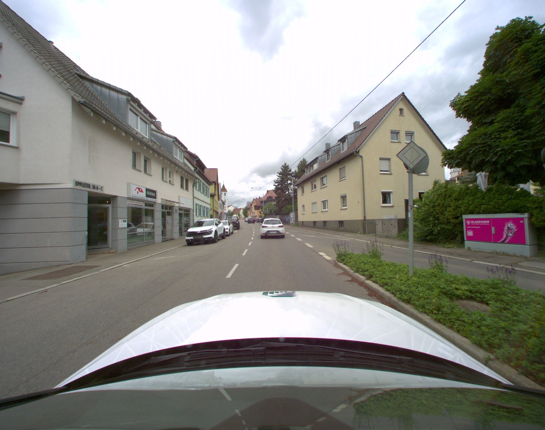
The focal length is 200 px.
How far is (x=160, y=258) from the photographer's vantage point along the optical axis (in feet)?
28.3

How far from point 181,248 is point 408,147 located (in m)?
11.5

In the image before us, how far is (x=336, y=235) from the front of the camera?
17.2 metres

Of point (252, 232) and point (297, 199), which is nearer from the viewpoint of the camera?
point (252, 232)

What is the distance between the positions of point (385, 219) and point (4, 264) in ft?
63.6

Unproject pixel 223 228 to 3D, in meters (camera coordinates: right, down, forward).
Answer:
(-4.07, 1.10, 15.60)

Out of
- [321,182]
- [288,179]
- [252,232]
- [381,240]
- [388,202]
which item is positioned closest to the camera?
[381,240]

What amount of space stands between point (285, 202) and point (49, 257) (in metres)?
34.7

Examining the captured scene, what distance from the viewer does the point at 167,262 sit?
7.48m

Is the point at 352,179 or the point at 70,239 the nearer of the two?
the point at 70,239

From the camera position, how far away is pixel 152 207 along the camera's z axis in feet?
44.7

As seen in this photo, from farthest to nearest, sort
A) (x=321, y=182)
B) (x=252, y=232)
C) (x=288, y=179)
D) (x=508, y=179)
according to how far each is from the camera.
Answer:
(x=288, y=179)
(x=321, y=182)
(x=252, y=232)
(x=508, y=179)

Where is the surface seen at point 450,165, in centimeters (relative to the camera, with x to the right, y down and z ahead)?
(846, -233, 992)

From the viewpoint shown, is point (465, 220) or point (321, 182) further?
point (321, 182)

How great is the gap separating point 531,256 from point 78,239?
16.9 m

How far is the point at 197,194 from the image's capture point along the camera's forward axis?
77.3 ft

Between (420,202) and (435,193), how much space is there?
0.84 metres

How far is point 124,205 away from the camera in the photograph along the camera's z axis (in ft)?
35.5

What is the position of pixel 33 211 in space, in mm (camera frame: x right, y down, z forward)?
(-9339, -90, 7834)

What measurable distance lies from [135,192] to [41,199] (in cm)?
391

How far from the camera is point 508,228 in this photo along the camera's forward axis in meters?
7.63

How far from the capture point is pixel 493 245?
8.07 m

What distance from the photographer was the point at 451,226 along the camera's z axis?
975 cm
